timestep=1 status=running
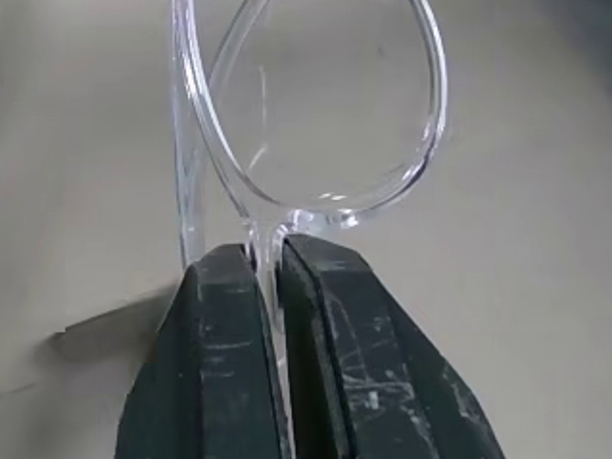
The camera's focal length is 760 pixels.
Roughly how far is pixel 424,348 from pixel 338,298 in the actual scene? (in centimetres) 1.0
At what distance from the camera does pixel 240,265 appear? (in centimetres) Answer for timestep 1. 8.4
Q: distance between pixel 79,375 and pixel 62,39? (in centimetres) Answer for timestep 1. 12.9
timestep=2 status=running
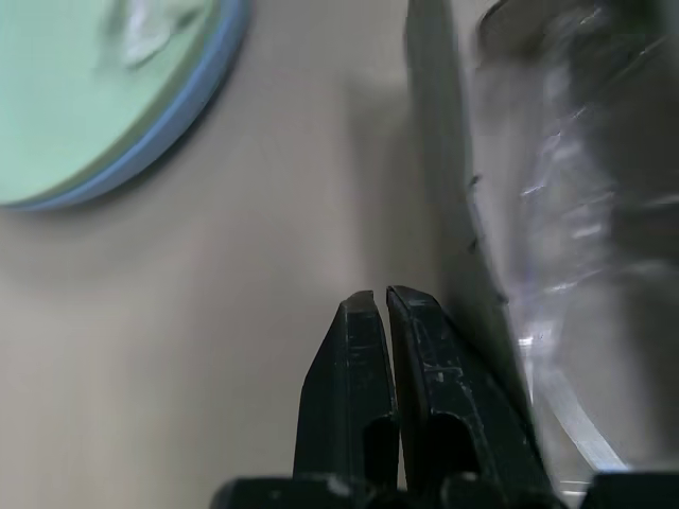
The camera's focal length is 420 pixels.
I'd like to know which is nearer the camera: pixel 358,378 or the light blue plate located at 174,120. pixel 358,378
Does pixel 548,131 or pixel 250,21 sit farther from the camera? pixel 250,21
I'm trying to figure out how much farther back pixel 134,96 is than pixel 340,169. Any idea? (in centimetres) 2.4
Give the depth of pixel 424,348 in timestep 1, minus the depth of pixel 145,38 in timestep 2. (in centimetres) -11.4
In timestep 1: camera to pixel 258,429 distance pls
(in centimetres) 6.4
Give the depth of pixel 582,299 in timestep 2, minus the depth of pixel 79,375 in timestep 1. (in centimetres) -10.6
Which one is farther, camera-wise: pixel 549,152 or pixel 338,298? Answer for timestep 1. pixel 549,152
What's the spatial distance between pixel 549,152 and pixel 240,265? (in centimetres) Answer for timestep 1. 18.5
